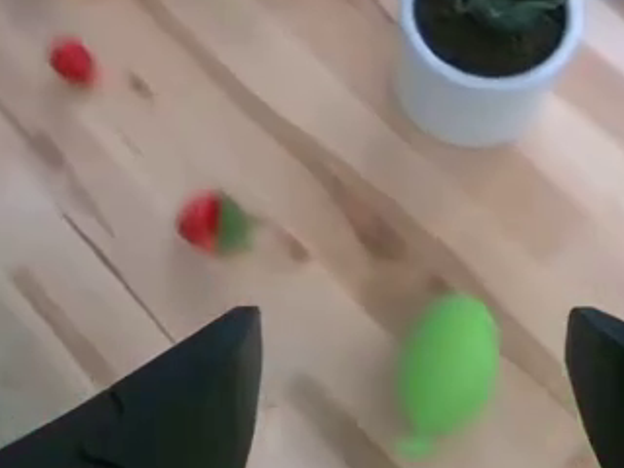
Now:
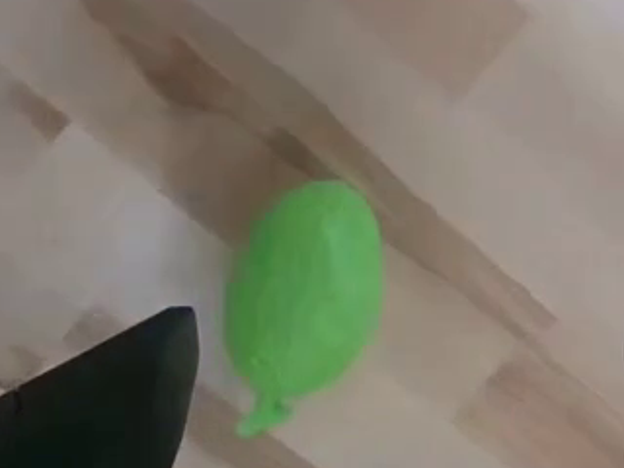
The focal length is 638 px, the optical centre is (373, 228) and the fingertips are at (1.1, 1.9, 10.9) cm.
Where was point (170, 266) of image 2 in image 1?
[356, 349]
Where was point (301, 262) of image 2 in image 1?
[439, 345]
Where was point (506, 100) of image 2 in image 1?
[575, 267]
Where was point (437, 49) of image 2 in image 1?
[532, 233]
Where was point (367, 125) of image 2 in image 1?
[488, 276]
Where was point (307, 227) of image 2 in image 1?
[446, 324]
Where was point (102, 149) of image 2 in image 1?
[328, 275]
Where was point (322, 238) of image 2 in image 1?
[456, 330]
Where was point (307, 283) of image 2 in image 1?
[442, 357]
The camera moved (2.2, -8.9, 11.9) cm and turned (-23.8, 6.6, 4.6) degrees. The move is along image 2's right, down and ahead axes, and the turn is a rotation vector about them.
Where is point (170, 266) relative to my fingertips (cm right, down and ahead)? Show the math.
In image 1: (356, 349)
Lens distortion: small
Corrected for the turn = (356, 349) rotated by (23.8, -6.6, -4.6) degrees = (280, 84)
Parallax in y = 84 − 266 = -182 px
Pixels from centre = 84 − 228 = -144 px
Depth = (focal length × move down − pixels from centre × move ahead) ÷ parallax = (638 × (-8.9) − (-144) × 11.9) ÷ (-182) = (-5678.2 − (-1713.6)) ÷ (-182) = -3964.6 ÷ (-182) = 21.8 cm
Right of the camera = (x − centre x) × depth ÷ focal length = (170 − 373) × 21.8 ÷ 638 = -6.9 cm
Down from the camera = (y − centre y) × depth ÷ focal length = (266 − 228) × 21.8 ÷ 638 = 1.3 cm
From the fingertips = (right, down, depth) − fingertips = (-6.9, 1.3, 21.8) − (1.1, 1.9, 10.9) = (-8.0, -0.6, 10.9) cm
Between the fingers? no
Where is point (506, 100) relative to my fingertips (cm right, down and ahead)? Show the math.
In image 1: (575, 267)
Lens distortion: small
Corrected for the turn = (575, 267) rotated by (23.8, -6.6, -4.6) degrees = (498, -20)
Parallax in y = -20 − 100 = -120 px
Pixels from centre = -20 − 228 = -248 px
Depth = (focal length × move down − pixels from centre × move ahead) ÷ parallax = (638 × (-8.9) − (-248) × 11.9) ÷ (-120) = (-5678.2 − (-2951.2)) ÷ (-120) = -2727 ÷ (-120) = 22.7 cm
Right of the camera = (x − centre x) × depth ÷ focal length = (506 − 373) × 22.7 ÷ 638 = 4.7 cm
Down from the camera = (y − centre y) × depth ÷ focal length = (100 − 228) × 22.7 ÷ 638 = -4.6 cm
From the fingertips = (right, down, depth) − fingertips = (4.7, -4.6, 22.7) − (1.1, 1.9, 10.9) = (3.6, -6.5, 11.8) cm
Between the fingers? no
